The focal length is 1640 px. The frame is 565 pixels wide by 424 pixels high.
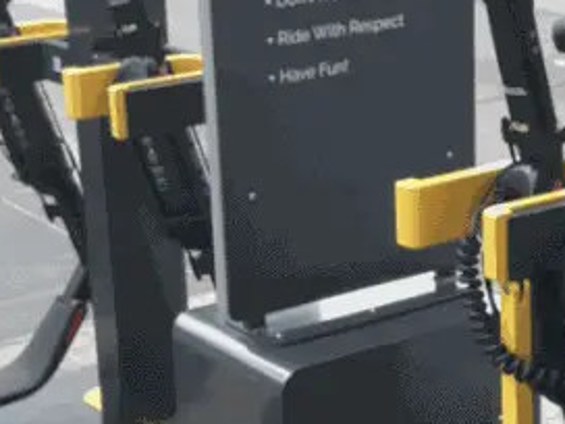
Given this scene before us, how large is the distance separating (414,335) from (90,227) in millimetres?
1194

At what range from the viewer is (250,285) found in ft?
10.9

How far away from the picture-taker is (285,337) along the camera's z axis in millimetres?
3332

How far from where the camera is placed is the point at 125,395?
4.36 meters

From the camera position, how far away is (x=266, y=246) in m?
3.33

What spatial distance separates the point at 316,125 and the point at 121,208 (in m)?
0.95

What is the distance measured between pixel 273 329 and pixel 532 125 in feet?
2.89

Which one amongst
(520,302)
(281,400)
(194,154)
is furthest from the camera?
(194,154)

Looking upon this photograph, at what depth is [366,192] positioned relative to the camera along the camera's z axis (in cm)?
345

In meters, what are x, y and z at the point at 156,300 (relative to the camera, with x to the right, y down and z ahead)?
(-0.33, 0.23, 4.30)

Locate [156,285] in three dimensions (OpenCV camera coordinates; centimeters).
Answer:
(-33, 19, 429)

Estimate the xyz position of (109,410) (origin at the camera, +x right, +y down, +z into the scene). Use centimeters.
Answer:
(-46, 53, 442)

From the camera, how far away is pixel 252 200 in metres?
3.29

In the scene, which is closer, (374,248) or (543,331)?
(543,331)

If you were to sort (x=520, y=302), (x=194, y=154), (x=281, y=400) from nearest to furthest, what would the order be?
(x=520, y=302)
(x=281, y=400)
(x=194, y=154)

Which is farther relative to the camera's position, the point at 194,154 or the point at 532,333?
the point at 194,154

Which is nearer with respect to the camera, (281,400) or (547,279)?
(547,279)

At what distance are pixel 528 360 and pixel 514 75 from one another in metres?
0.47

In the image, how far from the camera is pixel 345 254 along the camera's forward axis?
3447 mm

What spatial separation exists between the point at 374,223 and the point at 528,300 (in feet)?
2.71

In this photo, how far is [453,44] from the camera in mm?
3545

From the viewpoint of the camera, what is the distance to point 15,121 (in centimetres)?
454

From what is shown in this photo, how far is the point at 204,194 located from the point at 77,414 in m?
1.20
